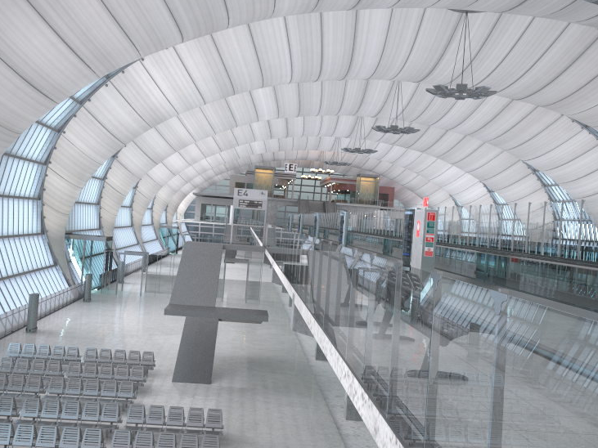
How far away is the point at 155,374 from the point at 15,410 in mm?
7927

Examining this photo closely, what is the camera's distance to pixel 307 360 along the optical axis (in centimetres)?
3341

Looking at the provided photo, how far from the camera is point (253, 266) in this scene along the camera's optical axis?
5299 cm

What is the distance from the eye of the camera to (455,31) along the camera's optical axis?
44168 millimetres

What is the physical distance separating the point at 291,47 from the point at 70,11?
66.7ft

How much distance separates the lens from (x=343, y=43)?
4506 centimetres

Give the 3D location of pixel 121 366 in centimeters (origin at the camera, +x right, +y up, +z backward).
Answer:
(-611, -491, -2496)

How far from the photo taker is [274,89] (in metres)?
62.3

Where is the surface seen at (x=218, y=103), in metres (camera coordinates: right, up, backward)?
(-6.96, 10.47, -62.56)

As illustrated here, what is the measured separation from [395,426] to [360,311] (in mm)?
1690

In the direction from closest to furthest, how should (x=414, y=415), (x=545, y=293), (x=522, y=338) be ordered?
(x=522, y=338), (x=414, y=415), (x=545, y=293)

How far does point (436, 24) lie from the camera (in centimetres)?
4361

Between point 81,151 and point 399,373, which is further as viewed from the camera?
point 81,151

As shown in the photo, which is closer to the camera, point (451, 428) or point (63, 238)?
point (451, 428)

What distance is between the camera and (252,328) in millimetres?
41306

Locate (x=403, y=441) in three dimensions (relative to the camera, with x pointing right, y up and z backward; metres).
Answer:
(0.62, -1.29, -4.36)

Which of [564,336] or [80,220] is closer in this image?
[564,336]

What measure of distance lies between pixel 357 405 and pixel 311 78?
45.8 meters

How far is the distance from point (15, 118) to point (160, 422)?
15947 mm

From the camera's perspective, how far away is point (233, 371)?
2944 cm

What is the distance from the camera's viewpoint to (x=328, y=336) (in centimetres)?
819

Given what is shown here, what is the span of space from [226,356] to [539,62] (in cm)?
2816

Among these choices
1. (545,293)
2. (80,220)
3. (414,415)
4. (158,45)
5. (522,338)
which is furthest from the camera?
(80,220)
